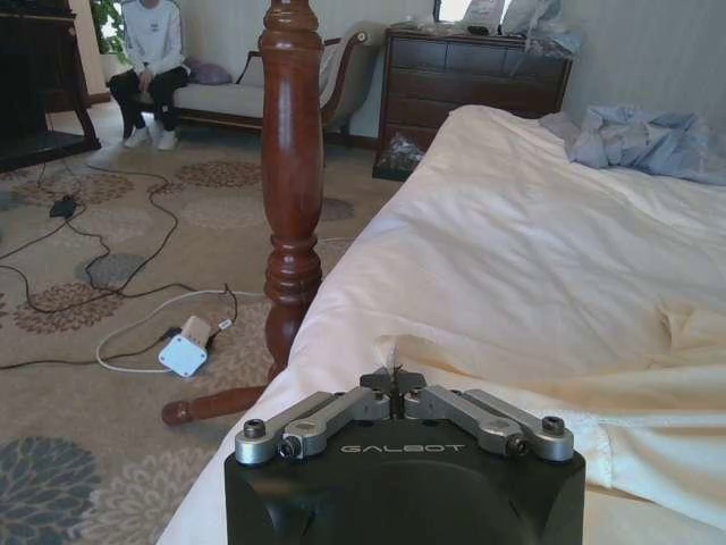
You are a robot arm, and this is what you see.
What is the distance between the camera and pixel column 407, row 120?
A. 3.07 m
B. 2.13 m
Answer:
A.
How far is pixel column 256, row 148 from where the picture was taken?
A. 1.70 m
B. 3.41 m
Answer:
B.
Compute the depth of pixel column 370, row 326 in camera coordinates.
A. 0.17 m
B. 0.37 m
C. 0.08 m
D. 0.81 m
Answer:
B.
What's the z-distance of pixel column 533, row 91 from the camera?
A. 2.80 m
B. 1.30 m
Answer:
A.
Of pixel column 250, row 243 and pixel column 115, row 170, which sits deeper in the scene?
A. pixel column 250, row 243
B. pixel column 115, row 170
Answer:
B.
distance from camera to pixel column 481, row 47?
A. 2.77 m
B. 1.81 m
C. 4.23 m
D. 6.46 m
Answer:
A.
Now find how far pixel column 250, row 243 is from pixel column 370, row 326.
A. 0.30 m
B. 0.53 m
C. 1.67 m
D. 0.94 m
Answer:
C.
